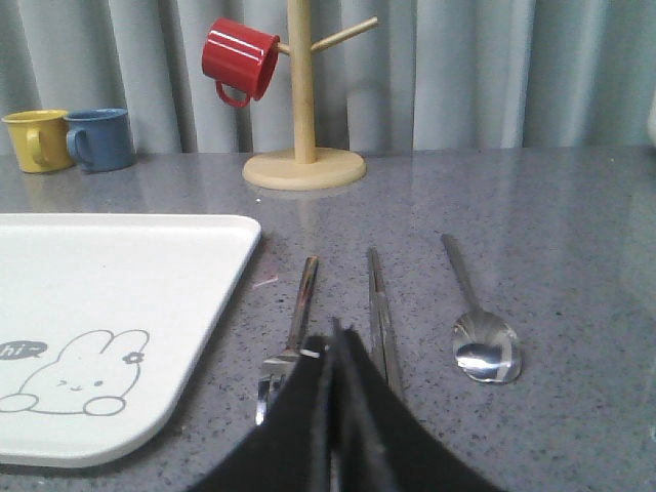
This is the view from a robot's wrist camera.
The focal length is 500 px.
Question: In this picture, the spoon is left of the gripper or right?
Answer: right

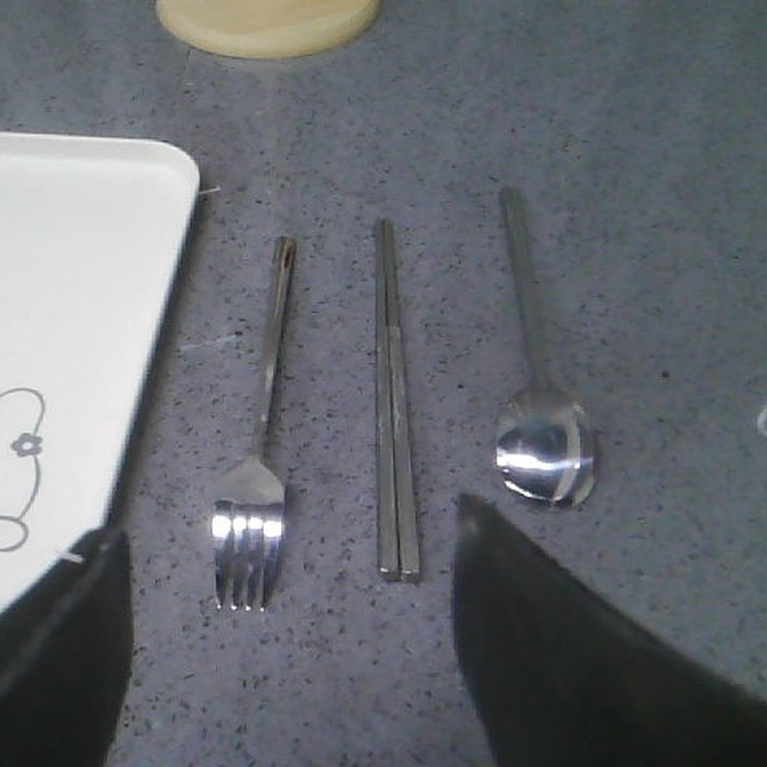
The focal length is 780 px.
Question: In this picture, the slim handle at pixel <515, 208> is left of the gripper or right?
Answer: right

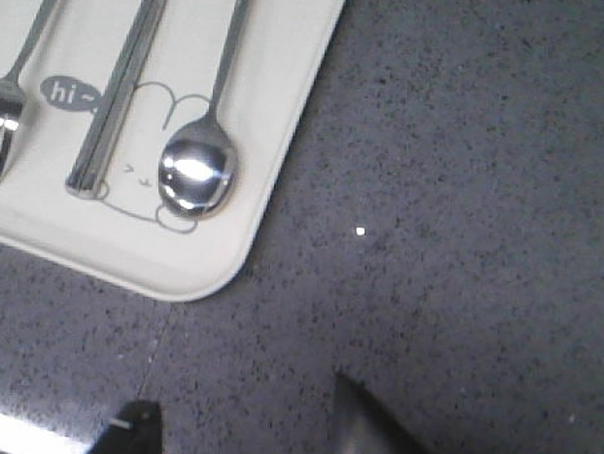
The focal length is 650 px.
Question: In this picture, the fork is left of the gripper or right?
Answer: left

